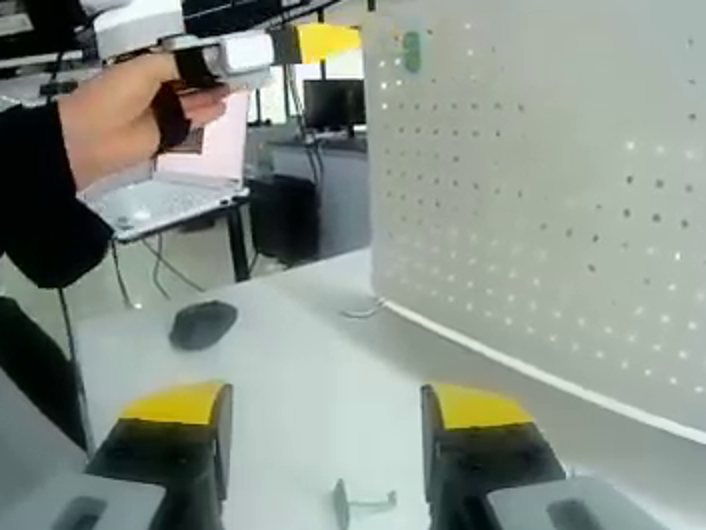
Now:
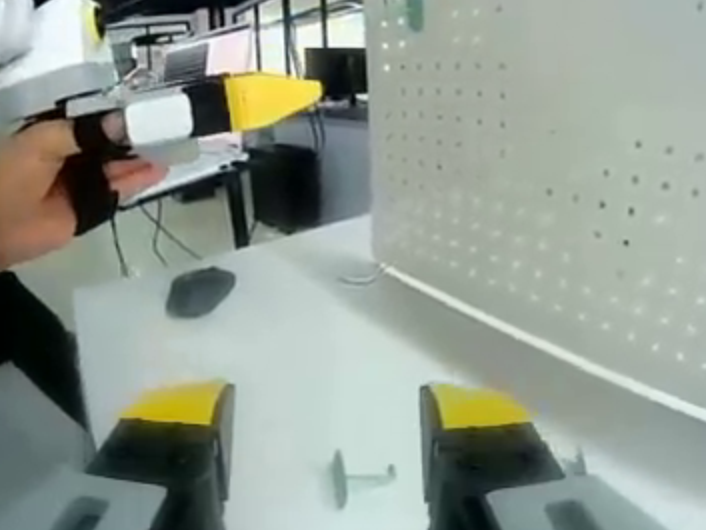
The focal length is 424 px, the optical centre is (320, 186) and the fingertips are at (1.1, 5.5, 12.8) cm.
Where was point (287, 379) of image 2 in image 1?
[289, 410]
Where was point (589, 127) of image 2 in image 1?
[581, 162]
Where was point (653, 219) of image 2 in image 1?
[645, 250]
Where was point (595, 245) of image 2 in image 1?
[589, 277]
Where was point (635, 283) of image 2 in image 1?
[628, 312]
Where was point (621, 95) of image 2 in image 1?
[612, 130]
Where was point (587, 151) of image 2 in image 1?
[579, 185]
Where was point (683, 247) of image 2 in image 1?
[675, 275]
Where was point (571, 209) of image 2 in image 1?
[564, 242]
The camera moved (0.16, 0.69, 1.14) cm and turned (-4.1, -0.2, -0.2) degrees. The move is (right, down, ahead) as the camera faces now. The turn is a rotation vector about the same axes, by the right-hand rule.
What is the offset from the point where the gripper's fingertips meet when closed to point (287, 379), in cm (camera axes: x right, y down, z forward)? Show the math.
In image 1: (289, 410)
Lens distortion: too large to triangulate
Estimated depth ≈ 34.4 cm
Right of the camera ≈ -3.0 cm
Down from the camera ≈ 16.9 cm
Offset = (right, down, depth) - fingertips = (-3.0, 16.9, 34.4) - (1.1, 5.5, 12.8) = (-4.1, 11.4, 21.6) cm
Would closing now pinch that exact spot? no
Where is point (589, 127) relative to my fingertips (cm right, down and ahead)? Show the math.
In image 1: (581, 162)
Lens distortion: too large to triangulate
Estimated depth ≈ 27.6 cm
Right of the camera ≈ 20.6 cm
Down from the camera ≈ -4.6 cm
Offset = (right, down, depth) - fingertips = (20.6, -4.6, 27.6) - (1.1, 5.5, 12.8) = (19.5, -10.1, 14.8) cm
Would closing now pinch that exact spot? no
